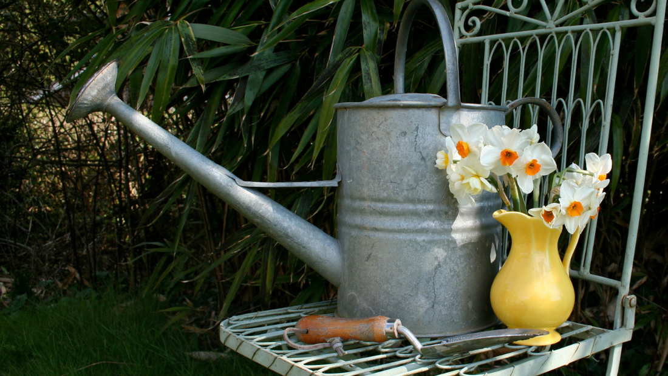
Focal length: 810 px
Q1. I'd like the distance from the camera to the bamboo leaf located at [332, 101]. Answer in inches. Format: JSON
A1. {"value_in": 47.3}

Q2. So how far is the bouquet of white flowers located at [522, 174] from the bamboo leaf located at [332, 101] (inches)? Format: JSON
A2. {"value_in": 14.2}

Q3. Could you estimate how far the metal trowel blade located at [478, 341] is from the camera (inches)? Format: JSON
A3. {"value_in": 35.3}

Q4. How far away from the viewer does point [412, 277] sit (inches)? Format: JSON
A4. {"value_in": 38.9}

